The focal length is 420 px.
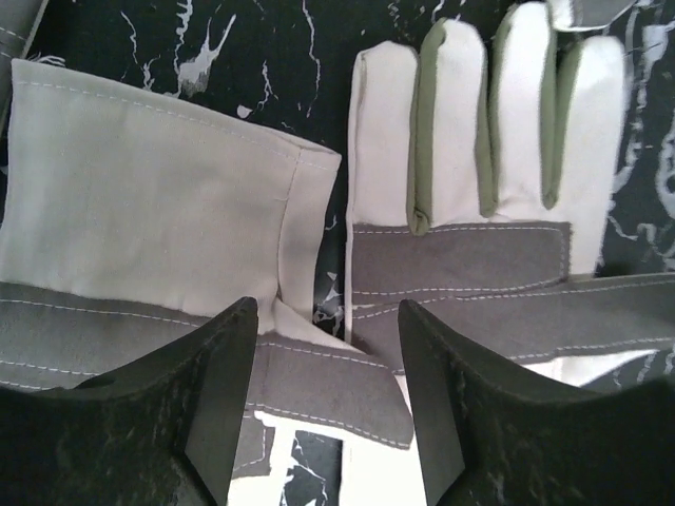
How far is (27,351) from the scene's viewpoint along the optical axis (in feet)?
0.581

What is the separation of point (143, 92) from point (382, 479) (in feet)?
0.699

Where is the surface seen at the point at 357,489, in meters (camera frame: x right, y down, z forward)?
(0.014, 0.119, 0.210)

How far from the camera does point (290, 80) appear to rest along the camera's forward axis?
180 millimetres

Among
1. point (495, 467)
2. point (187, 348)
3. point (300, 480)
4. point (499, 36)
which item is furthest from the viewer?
point (300, 480)

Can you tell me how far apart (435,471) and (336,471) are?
130 mm

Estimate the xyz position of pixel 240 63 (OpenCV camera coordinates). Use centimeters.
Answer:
(-3.8, -8.3, 17.6)

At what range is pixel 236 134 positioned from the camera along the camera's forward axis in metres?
0.173

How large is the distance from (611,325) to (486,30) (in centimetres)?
15.8

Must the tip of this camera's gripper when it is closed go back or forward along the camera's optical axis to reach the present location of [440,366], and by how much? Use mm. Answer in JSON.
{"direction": "back", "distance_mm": 57}

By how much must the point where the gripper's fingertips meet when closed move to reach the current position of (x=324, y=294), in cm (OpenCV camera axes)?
(-0.2, -0.1, 4.7)

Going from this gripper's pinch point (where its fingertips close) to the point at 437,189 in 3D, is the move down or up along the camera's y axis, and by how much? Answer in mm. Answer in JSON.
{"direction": "up", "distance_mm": 49}

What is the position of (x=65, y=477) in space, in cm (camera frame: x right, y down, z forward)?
(-3.2, 2.7, 5.0)

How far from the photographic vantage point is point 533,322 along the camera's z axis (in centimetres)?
20.5

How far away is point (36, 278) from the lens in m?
0.173

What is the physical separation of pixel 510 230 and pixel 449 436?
140 millimetres

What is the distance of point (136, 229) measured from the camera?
178 millimetres

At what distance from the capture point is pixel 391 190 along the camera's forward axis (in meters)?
0.184

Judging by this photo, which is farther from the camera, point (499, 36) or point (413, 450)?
point (413, 450)

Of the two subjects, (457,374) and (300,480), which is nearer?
(457,374)

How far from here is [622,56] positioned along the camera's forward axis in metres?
0.195

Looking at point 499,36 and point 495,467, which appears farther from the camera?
point 499,36

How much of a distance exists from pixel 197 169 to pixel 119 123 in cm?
3.6

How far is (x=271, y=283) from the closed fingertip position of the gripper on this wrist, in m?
0.048

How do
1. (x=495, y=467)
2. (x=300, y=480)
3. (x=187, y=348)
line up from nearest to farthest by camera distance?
(x=495, y=467) < (x=187, y=348) < (x=300, y=480)

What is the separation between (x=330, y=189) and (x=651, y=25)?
0.608 ft

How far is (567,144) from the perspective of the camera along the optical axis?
7.78 inches
